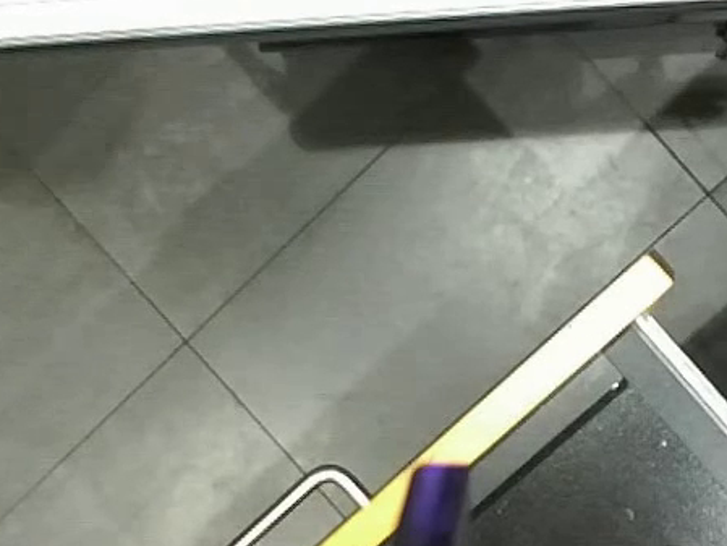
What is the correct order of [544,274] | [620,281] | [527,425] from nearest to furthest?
[620,281] < [527,425] < [544,274]

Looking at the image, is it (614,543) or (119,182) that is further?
(119,182)

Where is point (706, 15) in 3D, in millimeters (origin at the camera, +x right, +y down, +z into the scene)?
(167, -126, 575)

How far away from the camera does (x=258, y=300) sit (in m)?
1.502

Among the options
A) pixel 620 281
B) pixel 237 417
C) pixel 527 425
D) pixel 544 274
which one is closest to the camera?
pixel 620 281

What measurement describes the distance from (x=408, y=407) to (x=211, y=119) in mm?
419

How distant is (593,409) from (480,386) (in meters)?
0.840

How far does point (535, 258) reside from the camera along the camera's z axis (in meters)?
1.402

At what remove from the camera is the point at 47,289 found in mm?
1584

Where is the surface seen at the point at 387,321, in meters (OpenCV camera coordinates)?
(0.031, 0.059, 1.456)

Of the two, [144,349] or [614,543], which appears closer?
[614,543]

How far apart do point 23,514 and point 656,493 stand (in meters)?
1.170

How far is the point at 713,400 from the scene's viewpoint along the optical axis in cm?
57.7

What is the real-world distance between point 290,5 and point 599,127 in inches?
33.46

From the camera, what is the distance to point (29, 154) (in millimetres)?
1582

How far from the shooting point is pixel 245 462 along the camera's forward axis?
151.8 centimetres

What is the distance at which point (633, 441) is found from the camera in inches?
24.35

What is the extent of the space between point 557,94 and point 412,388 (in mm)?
390

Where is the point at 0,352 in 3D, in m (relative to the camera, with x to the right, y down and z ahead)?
(-0.451, 0.105, 1.608)

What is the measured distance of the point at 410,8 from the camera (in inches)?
22.42

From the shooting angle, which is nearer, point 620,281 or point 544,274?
point 620,281

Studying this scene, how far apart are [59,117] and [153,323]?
0.897 feet

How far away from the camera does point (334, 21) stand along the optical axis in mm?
582
